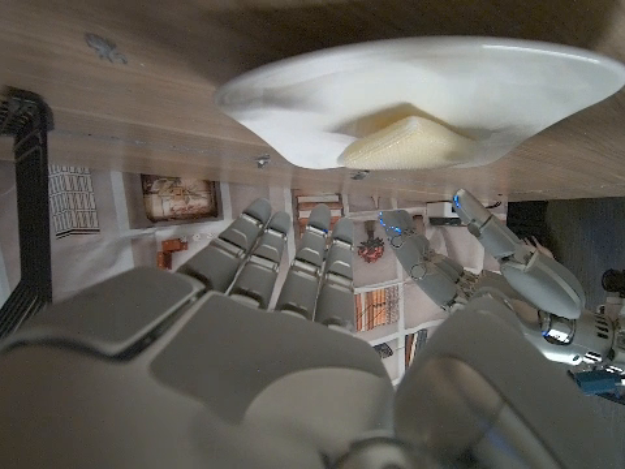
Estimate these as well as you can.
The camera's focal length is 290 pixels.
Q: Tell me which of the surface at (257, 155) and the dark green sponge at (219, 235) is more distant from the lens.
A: No dark green sponge in view, so I can't say.
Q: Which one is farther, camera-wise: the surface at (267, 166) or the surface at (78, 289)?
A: The surface at (78, 289), by depth.
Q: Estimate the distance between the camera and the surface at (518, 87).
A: Around 14.1 centimeters.
